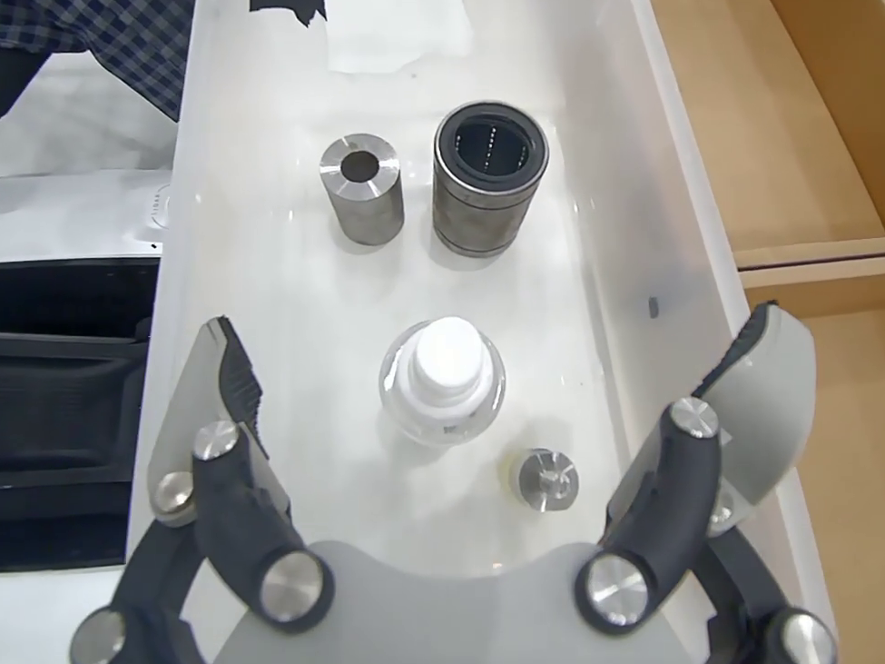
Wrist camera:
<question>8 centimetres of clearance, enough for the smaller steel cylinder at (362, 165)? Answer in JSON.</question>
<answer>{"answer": true}</answer>
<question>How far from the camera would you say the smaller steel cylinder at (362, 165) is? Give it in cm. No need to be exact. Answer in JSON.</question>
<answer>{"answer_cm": 21}</answer>
